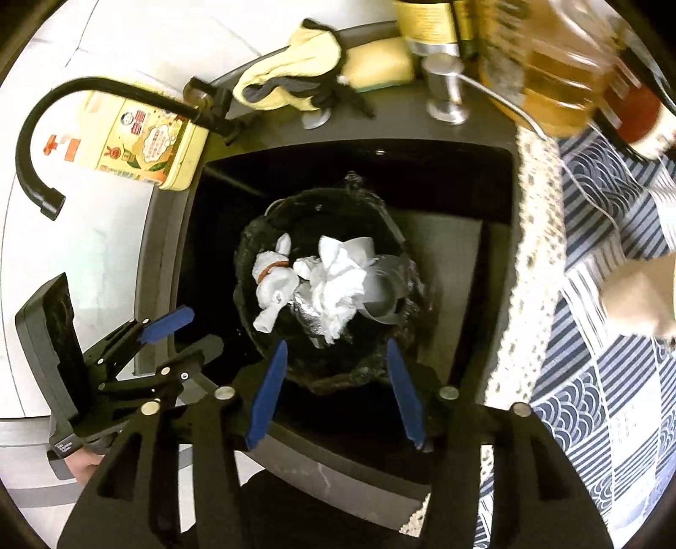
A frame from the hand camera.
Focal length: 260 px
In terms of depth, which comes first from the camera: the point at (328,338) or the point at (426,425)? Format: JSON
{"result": "point at (426,425)"}
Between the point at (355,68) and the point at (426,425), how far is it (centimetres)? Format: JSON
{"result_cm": 28.3}
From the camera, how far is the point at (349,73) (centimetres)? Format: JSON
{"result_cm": 19.6}
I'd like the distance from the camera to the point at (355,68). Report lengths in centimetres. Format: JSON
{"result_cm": 19.2}
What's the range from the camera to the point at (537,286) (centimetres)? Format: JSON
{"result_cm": 14.5}
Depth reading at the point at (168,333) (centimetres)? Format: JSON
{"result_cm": 20.1}
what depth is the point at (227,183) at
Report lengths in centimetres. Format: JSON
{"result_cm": 37.7}
